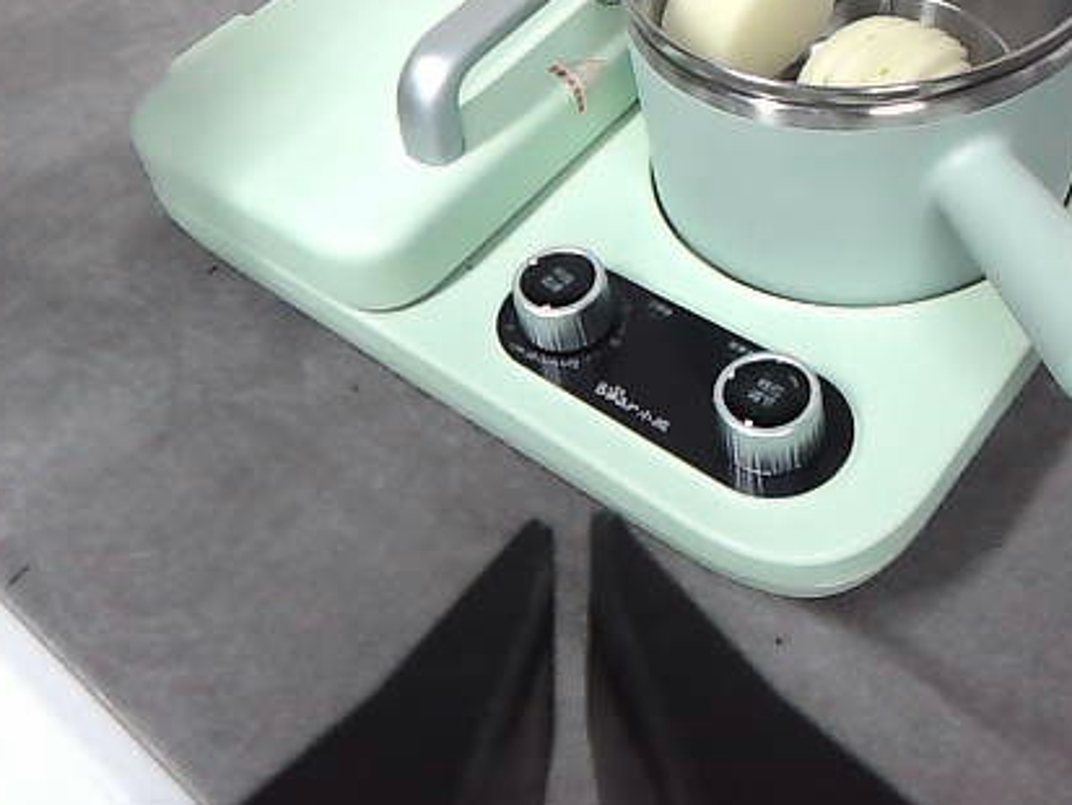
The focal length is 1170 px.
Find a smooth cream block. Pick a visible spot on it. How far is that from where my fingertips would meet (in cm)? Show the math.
Where the fingertips would meet: pixel (575, 558), depth: about 12.3 cm
Smooth cream block: pixel (876, 48), depth: about 38.4 cm
Forward = object depth - fingertip depth = 38.4 - 12.3 = 26.1 cm
Right of the fingertips: about 10.0 cm
Down from the fingertips: about -10.5 cm
Total distance = sqrt(forward^2 + right^2 + down^2) = sqrt(26.1^2 + 10.0^2 + (-10.5)^2) = 29.9 cm
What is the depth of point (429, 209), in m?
0.418
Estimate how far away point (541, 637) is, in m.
0.099
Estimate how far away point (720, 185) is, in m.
0.379
